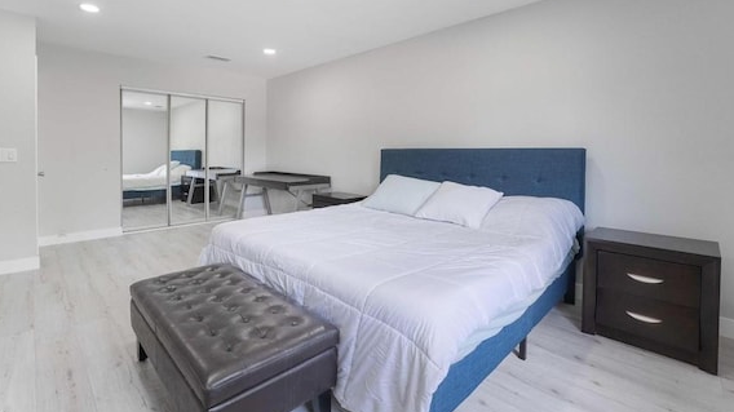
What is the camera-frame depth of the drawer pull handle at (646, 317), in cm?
204.1
